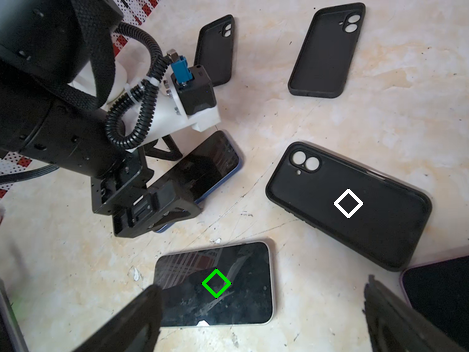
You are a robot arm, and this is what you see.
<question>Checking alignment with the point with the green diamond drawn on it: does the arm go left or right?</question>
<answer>left</answer>
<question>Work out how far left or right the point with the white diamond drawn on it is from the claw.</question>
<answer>right 8.9 centimetres</answer>
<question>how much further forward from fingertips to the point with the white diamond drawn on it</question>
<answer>11.9 centimetres</answer>
